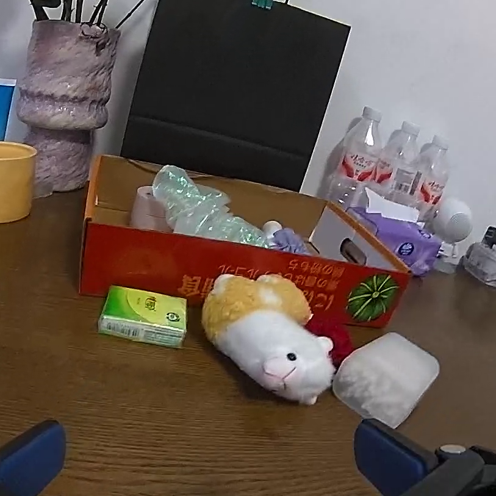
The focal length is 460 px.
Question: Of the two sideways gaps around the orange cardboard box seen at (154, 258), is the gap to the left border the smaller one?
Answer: yes

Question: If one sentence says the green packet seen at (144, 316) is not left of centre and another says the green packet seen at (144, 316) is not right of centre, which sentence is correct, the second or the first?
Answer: the second

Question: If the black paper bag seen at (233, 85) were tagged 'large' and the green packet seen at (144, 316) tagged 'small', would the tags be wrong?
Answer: no

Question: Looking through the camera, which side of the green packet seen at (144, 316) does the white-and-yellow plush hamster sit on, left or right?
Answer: right

